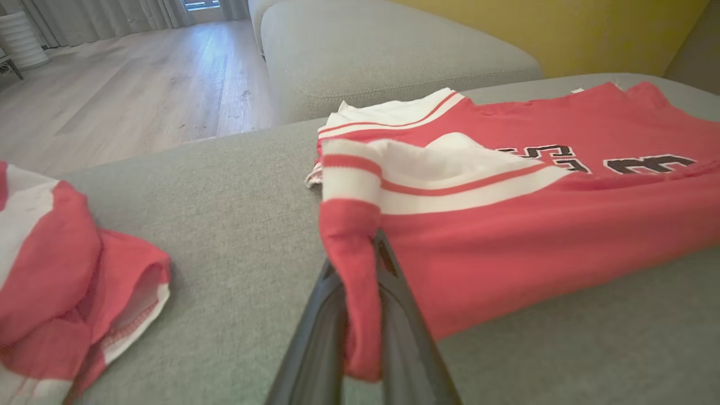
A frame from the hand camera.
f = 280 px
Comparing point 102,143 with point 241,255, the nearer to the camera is point 241,255.
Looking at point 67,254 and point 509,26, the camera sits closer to point 67,254.
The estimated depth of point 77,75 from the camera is 68 inches.
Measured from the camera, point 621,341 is 5 inches away.
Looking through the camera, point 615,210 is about 5 inches away.
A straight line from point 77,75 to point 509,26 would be 100 inches long.
